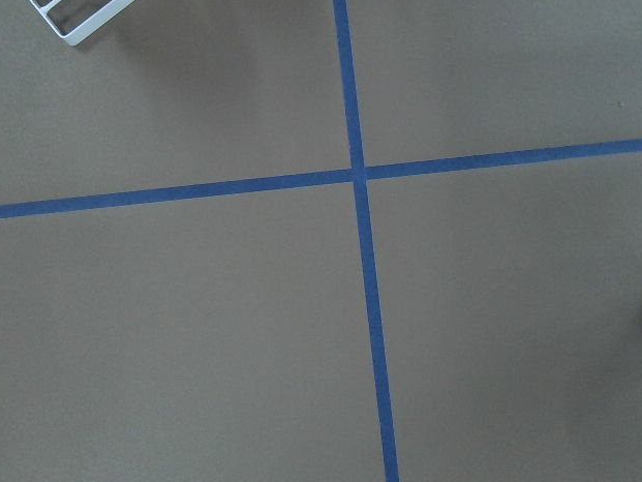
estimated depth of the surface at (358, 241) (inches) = 14.4
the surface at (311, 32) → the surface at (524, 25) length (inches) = 6.4
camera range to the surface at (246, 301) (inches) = 14.4
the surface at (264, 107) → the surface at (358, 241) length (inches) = 4.9
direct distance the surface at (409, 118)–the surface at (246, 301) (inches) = 7.3
